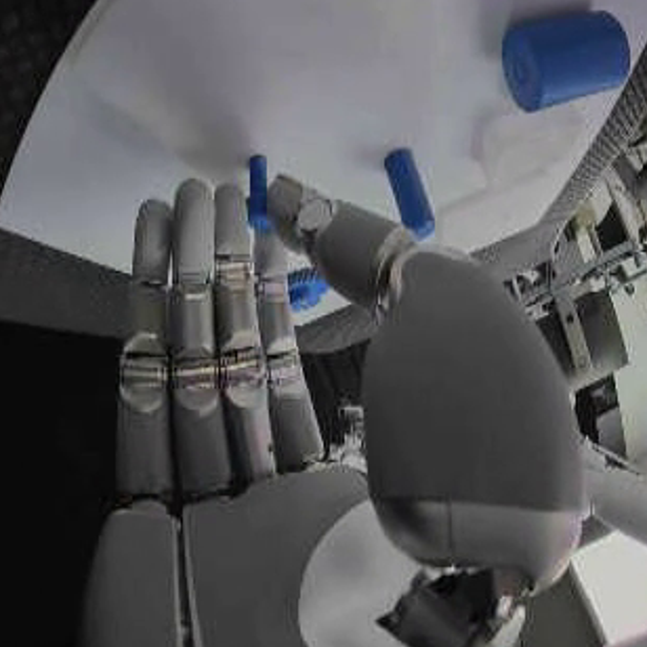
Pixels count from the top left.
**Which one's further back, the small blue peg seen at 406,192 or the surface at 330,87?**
The small blue peg seen at 406,192

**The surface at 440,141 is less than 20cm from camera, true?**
Yes

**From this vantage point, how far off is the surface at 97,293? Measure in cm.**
~20.6cm

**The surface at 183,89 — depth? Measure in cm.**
~8.1cm

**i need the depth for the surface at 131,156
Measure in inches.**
~3.8in

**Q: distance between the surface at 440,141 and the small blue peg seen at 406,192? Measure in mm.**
~49mm

